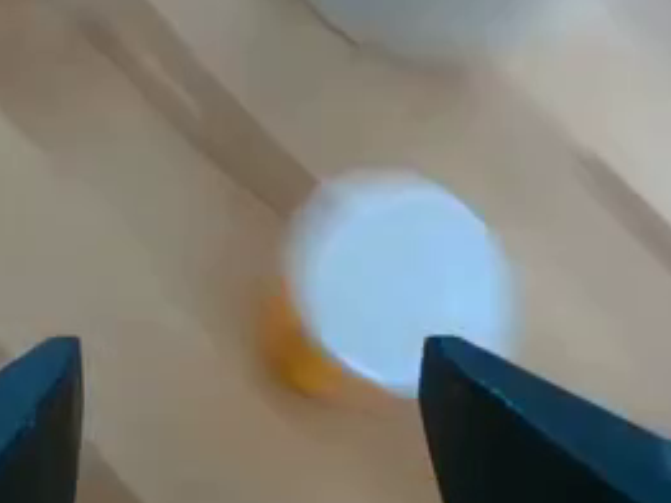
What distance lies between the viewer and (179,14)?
23.9 centimetres

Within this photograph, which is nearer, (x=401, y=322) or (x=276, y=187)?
(x=401, y=322)

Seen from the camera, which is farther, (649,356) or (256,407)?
(649,356)

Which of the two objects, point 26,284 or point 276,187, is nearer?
point 26,284

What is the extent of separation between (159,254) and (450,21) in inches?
3.98

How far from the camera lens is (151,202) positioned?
22.2cm

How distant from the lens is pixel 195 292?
21.9cm

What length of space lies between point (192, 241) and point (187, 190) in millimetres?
15

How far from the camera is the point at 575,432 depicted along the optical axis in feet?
0.27

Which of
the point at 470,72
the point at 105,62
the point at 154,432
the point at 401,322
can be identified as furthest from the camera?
the point at 470,72

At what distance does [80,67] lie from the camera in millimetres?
227

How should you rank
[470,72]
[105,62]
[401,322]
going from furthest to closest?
[470,72], [105,62], [401,322]

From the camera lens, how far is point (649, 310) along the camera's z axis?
0.824 ft

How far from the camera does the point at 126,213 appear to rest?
22.0 centimetres

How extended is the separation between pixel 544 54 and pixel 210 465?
158 millimetres

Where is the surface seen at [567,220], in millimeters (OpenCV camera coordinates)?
(65, -9, 252)

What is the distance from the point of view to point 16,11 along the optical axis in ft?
0.74

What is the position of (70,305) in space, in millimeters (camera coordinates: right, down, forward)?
(-69, 14, 210)

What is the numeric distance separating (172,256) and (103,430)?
0.159 ft

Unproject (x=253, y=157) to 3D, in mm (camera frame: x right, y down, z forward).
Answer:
(-24, -26, 233)

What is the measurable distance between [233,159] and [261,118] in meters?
0.01

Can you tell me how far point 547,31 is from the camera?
10.55 inches
